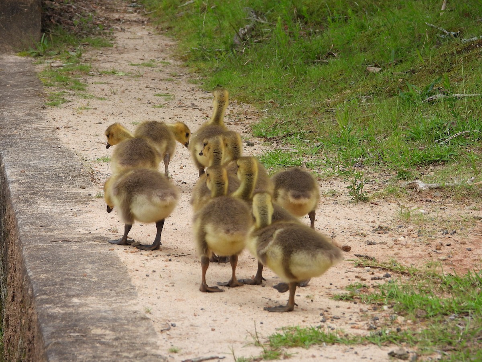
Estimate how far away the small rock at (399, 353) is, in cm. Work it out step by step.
Opposite edges: (388, 352), (408, 357)
Physical size ≈ 12.1 cm
Size in the image = √((408 − 388)² + (357 − 352)²) = 21 px
Focal length ≈ 1210 px
Distance from the camera = focal length × physical size / size in the image = 1210 × 12.1 / 21 = 697.2 cm
